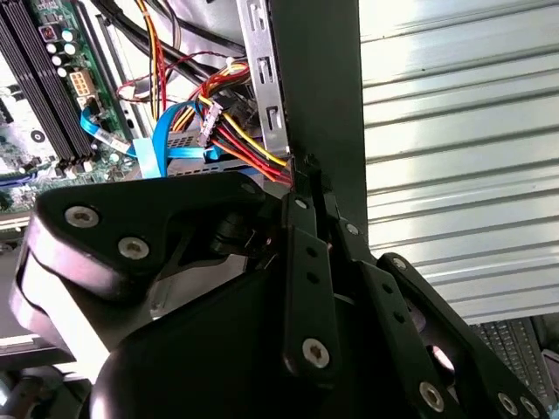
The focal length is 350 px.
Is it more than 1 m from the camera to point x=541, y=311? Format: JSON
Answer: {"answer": false}
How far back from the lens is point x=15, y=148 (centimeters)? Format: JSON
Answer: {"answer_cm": 32.7}
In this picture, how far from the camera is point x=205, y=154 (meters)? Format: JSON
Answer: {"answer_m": 0.259}
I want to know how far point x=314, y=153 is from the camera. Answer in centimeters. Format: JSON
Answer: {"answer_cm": 17.2}
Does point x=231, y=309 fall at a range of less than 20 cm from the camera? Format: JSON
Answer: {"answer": true}
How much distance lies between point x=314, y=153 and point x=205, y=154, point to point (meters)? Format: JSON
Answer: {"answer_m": 0.114}
